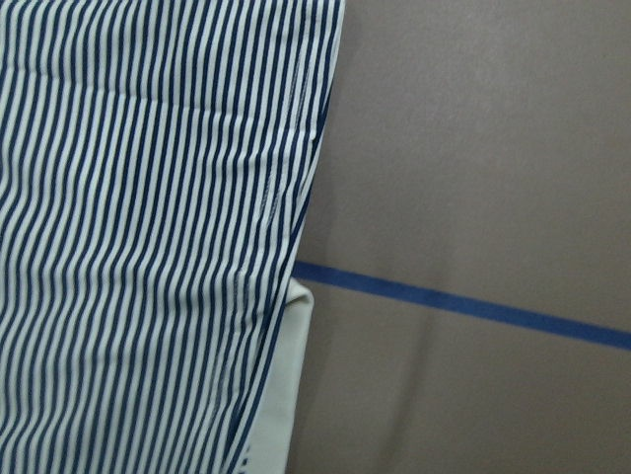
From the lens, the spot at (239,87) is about two hundred fifty-seven millimetres away.
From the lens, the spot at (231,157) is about two hundred fifty-four millimetres away.
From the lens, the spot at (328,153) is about two hundred fifty-six millimetres away.
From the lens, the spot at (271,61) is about two hundred fifty-seven millimetres away.
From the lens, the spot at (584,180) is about two hundred sixty-one millimetres away.
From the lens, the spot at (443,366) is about two hundred fifty millimetres away.
